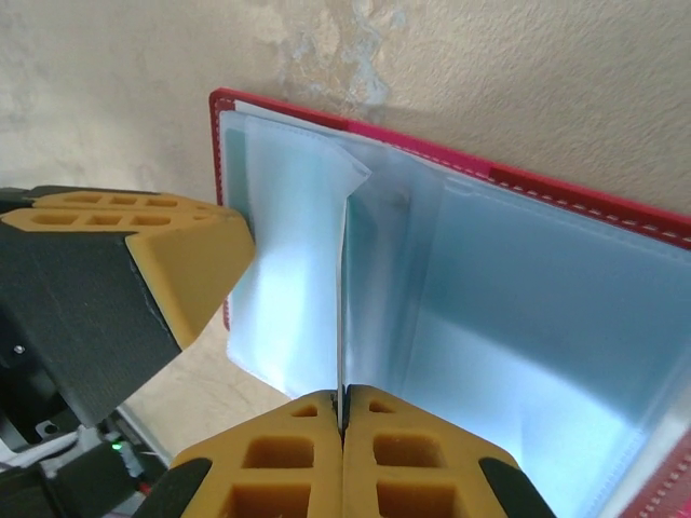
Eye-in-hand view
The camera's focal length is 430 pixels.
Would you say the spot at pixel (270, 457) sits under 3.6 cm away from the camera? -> No
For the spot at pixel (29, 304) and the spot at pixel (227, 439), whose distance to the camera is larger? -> The spot at pixel (29, 304)
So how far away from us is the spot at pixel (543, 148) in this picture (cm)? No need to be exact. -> 9 cm
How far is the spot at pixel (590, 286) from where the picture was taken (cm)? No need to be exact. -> 8 cm
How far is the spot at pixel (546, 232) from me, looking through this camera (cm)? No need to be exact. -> 9 cm
